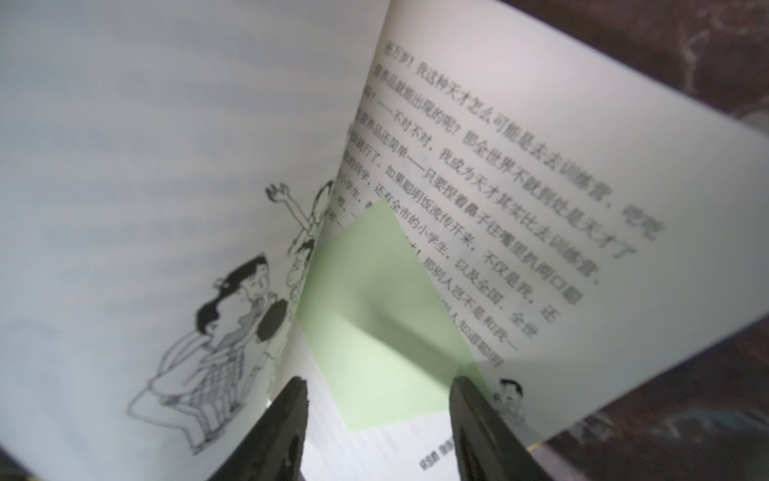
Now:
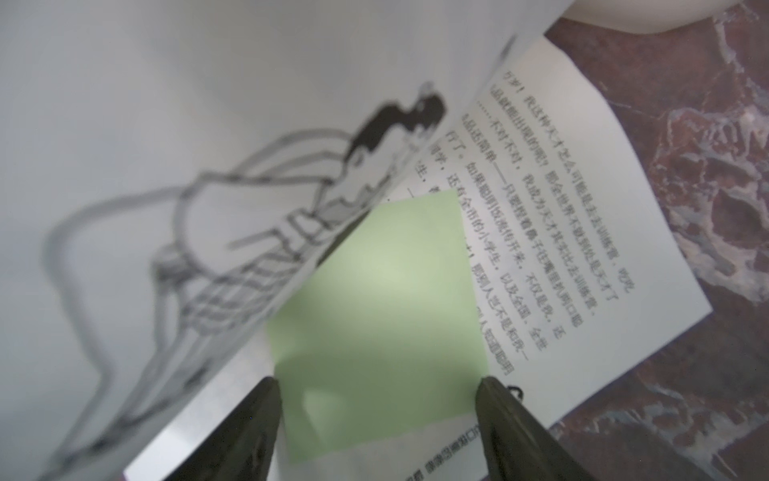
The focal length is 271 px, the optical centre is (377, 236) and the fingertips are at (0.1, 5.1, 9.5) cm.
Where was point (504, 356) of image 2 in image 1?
[488, 347]
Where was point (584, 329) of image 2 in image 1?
[588, 302]
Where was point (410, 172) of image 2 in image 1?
[348, 197]
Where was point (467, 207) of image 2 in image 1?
[399, 209]
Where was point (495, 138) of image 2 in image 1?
[400, 130]
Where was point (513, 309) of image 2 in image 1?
[482, 296]
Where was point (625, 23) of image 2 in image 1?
out of view
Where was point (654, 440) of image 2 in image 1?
out of view
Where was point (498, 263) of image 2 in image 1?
[446, 252]
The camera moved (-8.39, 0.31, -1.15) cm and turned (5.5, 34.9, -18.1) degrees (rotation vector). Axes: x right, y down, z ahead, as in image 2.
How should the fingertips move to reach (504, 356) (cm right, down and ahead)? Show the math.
In image 1: (488, 347)
Lens distortion: small
With the camera's turn undone = (488, 347) rotated by (-5.5, -34.9, 18.1) degrees = (274, 380)
Shift in x = 274 - 504 = -230 px
Pixels from centre = 274 - 377 = -103 px
Depth = (focal length * move right - pixels from centre * move ahead) / shift = (271 * (-8.39) - (-103) * (-1.15)) / (-230) = (-2273.69 - 118.45) / (-230) = -2392.14 / (-230) = 10.4 cm
Right of the camera ~ 4.9 cm
Down from the camera ~ 4.3 cm
Offset = (right, down, depth) - fingertips = (4.9, 4.3, 10.4) - (0.1, 5.1, 9.5) = (4.8, -0.8, 0.9) cm
Is that point where the fingertips would close? maybe
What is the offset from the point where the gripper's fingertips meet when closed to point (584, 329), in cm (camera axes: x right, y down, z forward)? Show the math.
In image 1: (588, 302)
Lens distortion: small
With the camera's turn undone = (588, 302) rotated by (-5.5, -34.9, 18.1) degrees = (368, 343)
Shift in x = 368 - 584 = -216 px
Pixels from centre = 368 - 377 = -9 px
Depth = (focal length * move right - pixels from centre * move ahead) / shift = (271 * (-8.39) - (-9) * (-1.15)) / (-216) = (-2273.69 - 10.35) / (-216) = -2284.04 / (-216) = 10.6 cm
Right of the camera ~ 8.1 cm
Down from the camera ~ 3.4 cm
Offset = (right, down, depth) - fingertips = (8.1, 3.4, 10.6) - (0.1, 5.1, 9.5) = (8.0, -1.7, 1.1) cm
Is that point where the fingertips would close? no
